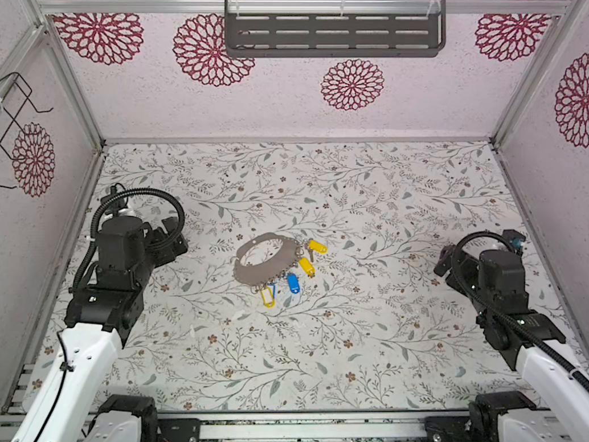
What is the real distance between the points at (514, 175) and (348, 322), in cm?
69.9
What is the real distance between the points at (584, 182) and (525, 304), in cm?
47.2
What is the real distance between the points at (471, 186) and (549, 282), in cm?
29.6
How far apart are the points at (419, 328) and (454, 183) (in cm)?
43.4
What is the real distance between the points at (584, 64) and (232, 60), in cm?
81.6
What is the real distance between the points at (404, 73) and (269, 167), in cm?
44.0
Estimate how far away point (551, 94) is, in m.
1.07
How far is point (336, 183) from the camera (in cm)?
114.4
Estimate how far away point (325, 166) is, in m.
1.18
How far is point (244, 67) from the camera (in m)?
1.10
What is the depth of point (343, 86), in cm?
115.6
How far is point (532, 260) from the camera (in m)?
0.99
